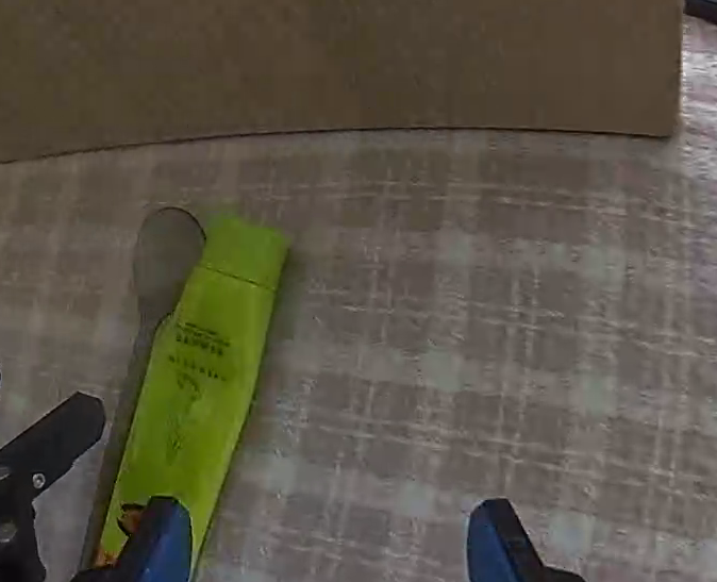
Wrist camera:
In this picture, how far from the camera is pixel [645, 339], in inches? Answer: 7.4 in
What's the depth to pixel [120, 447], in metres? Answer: 0.247 m
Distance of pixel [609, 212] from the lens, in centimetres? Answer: 20.4 cm
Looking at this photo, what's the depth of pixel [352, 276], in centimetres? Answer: 23.2 cm
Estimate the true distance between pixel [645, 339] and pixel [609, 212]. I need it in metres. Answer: 0.044 m
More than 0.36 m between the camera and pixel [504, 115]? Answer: No
